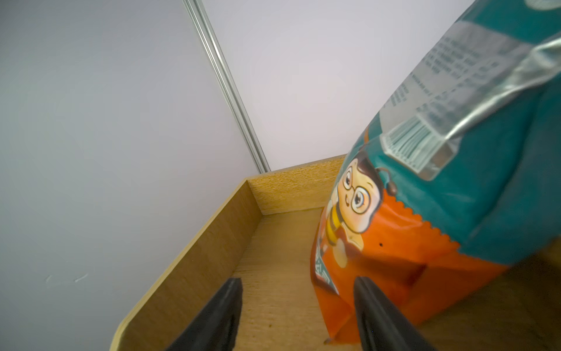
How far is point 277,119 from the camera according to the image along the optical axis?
52.8 centimetres

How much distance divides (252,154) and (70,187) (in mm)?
398

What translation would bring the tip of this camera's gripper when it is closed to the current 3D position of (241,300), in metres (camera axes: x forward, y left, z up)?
(0.005, 0.023, -0.008)

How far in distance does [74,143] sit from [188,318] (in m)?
0.364

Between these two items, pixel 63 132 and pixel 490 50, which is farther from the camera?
pixel 63 132

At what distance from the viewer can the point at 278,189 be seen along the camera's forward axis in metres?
0.341

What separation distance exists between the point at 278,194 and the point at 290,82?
0.268m

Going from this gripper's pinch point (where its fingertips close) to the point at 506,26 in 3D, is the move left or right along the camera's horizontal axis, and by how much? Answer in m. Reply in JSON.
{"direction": "right", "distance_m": 0.082}

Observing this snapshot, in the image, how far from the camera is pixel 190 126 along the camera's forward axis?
49.9 cm

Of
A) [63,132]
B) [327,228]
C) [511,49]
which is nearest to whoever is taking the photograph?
[511,49]

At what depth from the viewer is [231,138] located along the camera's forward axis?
59.0 centimetres

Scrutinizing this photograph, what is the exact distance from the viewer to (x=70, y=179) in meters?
0.353

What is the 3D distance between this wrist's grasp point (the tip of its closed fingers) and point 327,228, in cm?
7.2

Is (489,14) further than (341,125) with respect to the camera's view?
No

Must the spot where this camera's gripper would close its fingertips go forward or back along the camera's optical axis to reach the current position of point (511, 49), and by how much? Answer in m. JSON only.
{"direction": "back", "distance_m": 0.026}

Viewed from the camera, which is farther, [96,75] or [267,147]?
[267,147]

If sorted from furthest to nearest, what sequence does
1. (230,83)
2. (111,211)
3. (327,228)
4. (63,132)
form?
(230,83) → (111,211) → (63,132) → (327,228)

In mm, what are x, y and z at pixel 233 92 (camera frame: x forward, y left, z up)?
(538, 143, 214)

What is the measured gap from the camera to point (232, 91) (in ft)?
1.765

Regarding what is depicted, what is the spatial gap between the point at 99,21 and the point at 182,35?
15.2 centimetres

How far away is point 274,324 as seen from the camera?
0.650ft

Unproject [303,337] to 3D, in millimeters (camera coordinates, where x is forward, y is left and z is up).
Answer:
(179, -16, -137)

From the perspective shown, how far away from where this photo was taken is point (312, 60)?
0.431 metres

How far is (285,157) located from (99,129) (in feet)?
1.357

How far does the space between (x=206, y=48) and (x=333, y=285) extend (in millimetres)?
565

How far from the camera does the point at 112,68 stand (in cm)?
37.5

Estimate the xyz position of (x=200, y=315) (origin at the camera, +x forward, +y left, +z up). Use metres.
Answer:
(0.071, 0.031, -0.047)
